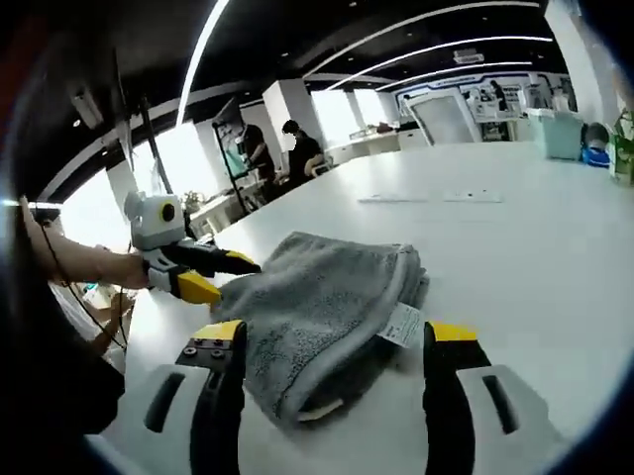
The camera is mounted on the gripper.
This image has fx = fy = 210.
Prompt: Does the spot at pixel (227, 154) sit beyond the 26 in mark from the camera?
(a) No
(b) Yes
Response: (b) Yes

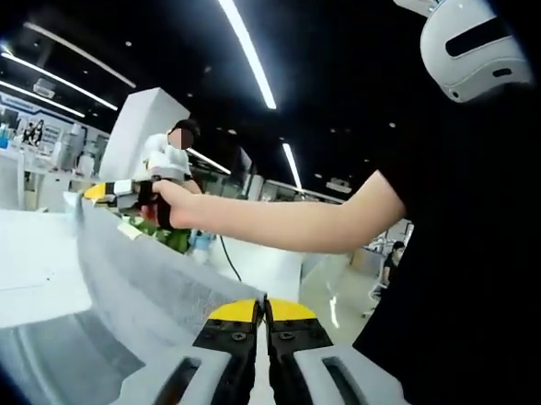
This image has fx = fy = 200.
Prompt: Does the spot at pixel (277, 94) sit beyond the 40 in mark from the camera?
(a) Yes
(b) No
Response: (a) Yes

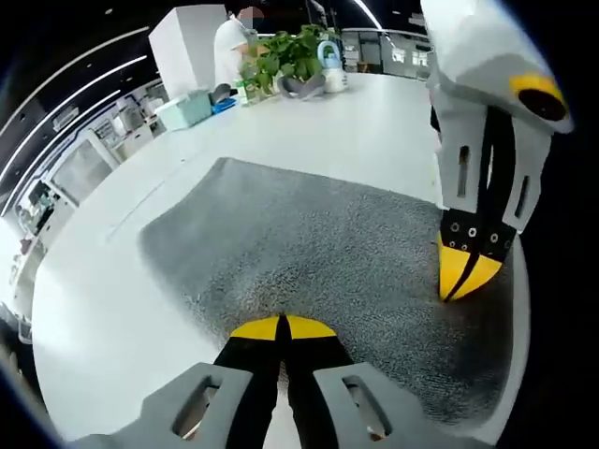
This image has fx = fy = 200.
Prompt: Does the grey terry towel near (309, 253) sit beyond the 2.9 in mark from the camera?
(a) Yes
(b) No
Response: (a) Yes

